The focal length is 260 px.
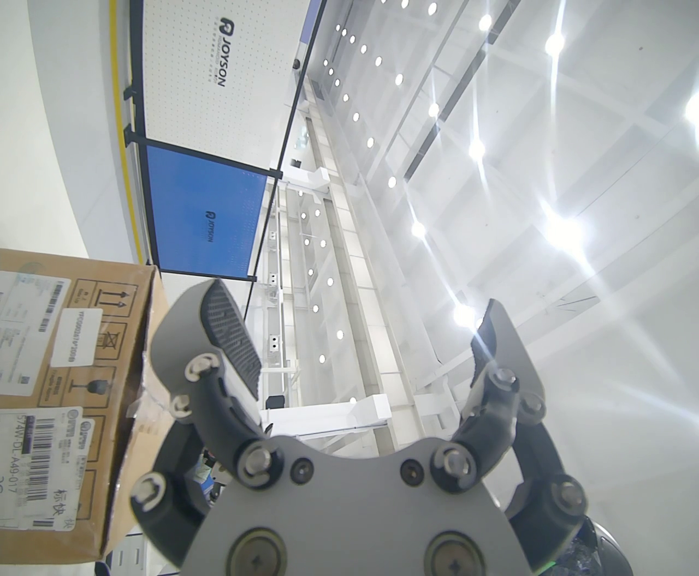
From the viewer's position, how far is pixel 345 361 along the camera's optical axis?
6483 mm

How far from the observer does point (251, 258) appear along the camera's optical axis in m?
3.020

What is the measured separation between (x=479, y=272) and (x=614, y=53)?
3.623m

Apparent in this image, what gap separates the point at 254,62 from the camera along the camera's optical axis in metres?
1.704

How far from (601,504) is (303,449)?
5.250 m

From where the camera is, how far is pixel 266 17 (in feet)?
5.021

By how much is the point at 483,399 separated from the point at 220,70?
2431 millimetres

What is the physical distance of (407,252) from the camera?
241.56 inches

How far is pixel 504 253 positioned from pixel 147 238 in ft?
16.473

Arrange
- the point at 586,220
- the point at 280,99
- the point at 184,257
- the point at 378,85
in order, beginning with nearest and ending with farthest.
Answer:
the point at 280,99, the point at 184,257, the point at 586,220, the point at 378,85

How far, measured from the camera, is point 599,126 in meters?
3.237

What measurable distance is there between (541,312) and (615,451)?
203.4cm

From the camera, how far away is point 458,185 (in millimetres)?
5100

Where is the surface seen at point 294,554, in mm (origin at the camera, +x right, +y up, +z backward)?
(-12, -50, -46)

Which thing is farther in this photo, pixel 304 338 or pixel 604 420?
pixel 304 338

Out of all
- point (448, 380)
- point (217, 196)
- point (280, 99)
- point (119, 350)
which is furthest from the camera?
point (448, 380)

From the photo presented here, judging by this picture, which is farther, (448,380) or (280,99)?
(448,380)

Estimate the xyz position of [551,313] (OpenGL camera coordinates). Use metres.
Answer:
(2.984, -0.407, -3.922)

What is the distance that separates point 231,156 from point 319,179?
610.4 cm

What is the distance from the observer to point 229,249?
9.294ft

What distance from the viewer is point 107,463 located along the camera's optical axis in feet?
0.571

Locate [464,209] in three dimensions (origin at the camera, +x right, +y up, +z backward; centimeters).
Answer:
(209.2, 152.2, -502.4)

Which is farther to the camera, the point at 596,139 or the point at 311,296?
the point at 311,296
